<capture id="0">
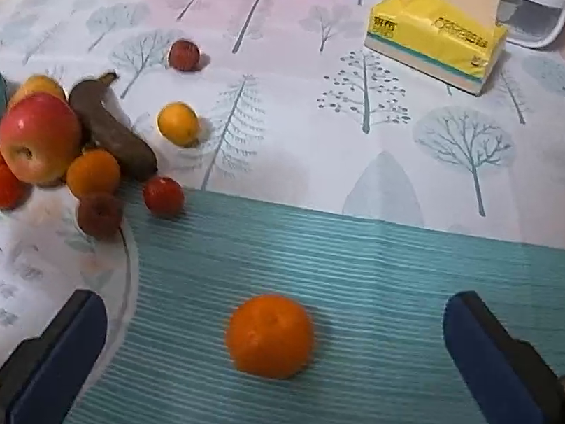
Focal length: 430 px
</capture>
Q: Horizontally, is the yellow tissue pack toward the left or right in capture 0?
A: right
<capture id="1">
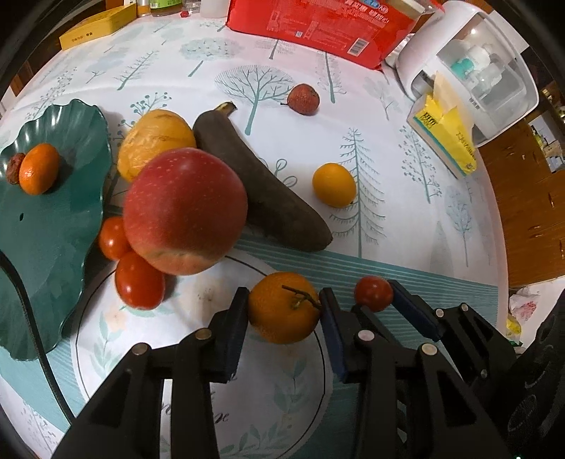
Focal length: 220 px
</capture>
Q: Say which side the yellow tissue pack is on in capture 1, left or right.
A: right
